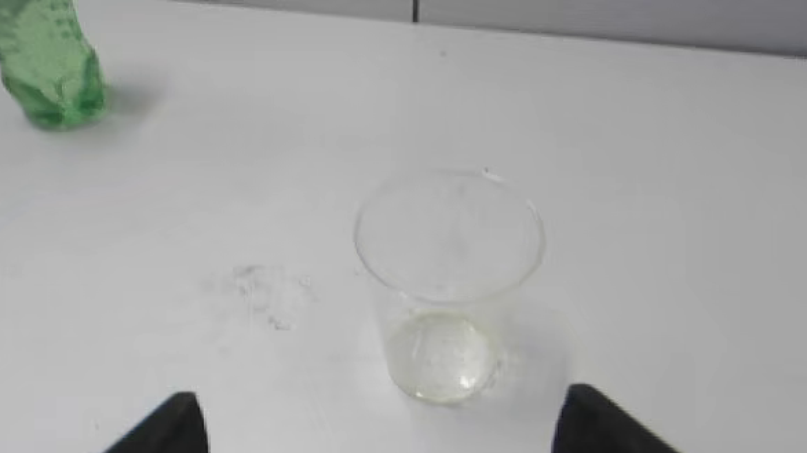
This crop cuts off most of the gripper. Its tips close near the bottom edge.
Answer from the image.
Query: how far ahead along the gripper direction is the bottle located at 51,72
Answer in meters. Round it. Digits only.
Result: 0.35
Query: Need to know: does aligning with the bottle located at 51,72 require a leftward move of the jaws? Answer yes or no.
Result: Yes
